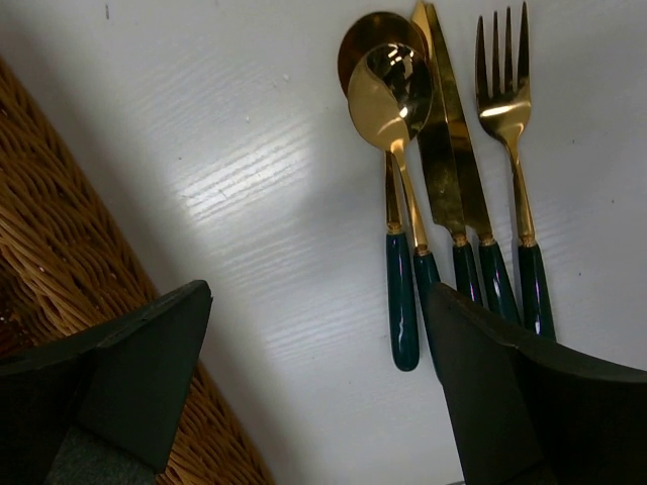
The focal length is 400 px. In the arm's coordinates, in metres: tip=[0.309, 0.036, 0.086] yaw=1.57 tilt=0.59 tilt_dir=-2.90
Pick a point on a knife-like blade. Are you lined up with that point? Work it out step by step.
Knife-like blade: at (475, 207)
Spot straight below the gripper: (343, 238)
Gap right in the image ≈ 0.066 m
Gap up in the image ≈ 0.020 m
Image right, in the arm's axes = (cos(yaw), sin(yaw)) = (cos(1.57), sin(1.57)) = (0.001, 1.000)
Image up, in the arm's axes = (-sin(yaw), cos(yaw)) = (-1.000, 0.001)
Move = gap right × image right + gap up × image up = 0.066 × (0.001, 1.000) + 0.020 × (-1.000, 0.001) = (-0.020, 0.066) m
Goal = tip + move = (0.309, 0.036) + (-0.020, 0.066) = (0.289, 0.102) m
Length of the move = √((-0.020)² + 0.066²) = 0.069 m
Lined up (within 0.02 m)? 0.069 ≥ 0.02, so no
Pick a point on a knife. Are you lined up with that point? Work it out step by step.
Knife: at (499, 293)
Spot straight below the gripper: (343, 238)
Gap right in the image ≈ 0.082 m
Gap up in the image ≈ -0.023 m
Image right, in the arm's axes = (cos(yaw), sin(yaw)) = (cos(1.57), sin(1.57)) = (0.001, 1.000)
Image up, in the arm's axes = (-sin(yaw), cos(yaw)) = (-1.000, 0.001)
Move = gap right × image right + gap up × image up = 0.082 × (0.001, 1.000) + (-0.023) × (-1.000, 0.001) = (0.023, 0.082) m
Goal = tip + move = (0.309, 0.036) + (0.023, 0.082) = (0.332, 0.118) m
Length of the move = √(0.023² + 0.082²) = 0.085 m
Lined up (within 0.02 m)? 0.085 ≥ 0.02, so no
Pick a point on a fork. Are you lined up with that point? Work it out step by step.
Fork: at (503, 105)
Spot straight below the gripper: (343, 238)
Gap right in the image ≈ 0.074 m
Gap up in the image ≈ 0.068 m
Image right, in the arm's axes = (cos(yaw), sin(yaw)) = (cos(1.57), sin(1.57)) = (0.001, 1.000)
Image up, in the arm's axes = (-sin(yaw), cos(yaw)) = (-1.000, 0.001)
Move = gap right × image right + gap up × image up = 0.074 × (0.001, 1.000) + 0.068 × (-1.000, 0.001) = (-0.068, 0.074) m
Goal = tip + move = (0.309, 0.036) + (-0.068, 0.074) = (0.241, 0.110) m
Length of the move = √((-0.068)² + 0.074²) = 0.100 m
Lined up (within 0.02 m)? 0.100 ≥ 0.02, so no
